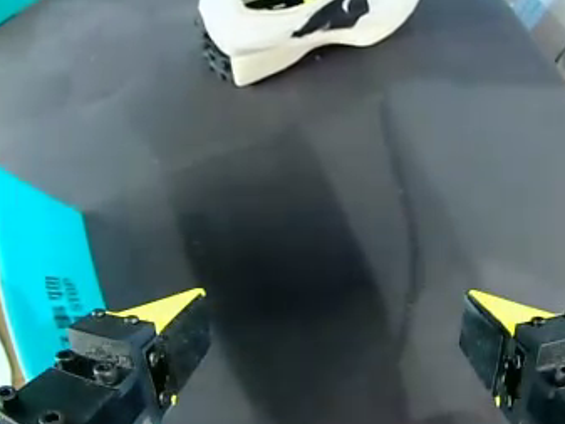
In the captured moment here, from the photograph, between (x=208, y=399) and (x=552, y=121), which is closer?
(x=208, y=399)

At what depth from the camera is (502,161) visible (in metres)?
0.34

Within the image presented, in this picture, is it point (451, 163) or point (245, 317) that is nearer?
point (245, 317)

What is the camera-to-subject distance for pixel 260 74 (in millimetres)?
356

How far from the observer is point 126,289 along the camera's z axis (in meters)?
0.32

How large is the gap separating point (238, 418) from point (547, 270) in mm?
351

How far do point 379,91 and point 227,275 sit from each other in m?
0.25

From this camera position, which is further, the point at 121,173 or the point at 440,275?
the point at 121,173

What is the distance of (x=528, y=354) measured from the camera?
0.06 m

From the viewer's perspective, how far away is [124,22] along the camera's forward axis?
1.301ft

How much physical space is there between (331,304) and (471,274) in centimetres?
14.3

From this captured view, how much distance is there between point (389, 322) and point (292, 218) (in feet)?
0.43

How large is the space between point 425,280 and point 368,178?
0.376 feet

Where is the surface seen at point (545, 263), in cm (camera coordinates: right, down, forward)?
(28.3, 6.8, 31.0)

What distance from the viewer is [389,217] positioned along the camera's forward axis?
329 mm

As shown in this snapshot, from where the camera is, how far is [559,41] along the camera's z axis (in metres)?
0.58

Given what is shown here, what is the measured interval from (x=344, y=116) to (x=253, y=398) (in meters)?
0.29

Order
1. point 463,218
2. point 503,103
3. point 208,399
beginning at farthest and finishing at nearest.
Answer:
point 503,103 > point 463,218 > point 208,399

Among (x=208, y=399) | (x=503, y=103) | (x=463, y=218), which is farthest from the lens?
(x=503, y=103)

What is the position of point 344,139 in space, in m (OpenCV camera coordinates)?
(0.062, -0.072, 0.348)

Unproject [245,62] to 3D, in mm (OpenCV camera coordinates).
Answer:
(-41, -149, 337)

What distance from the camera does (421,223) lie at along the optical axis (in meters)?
0.33

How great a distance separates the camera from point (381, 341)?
30.3cm
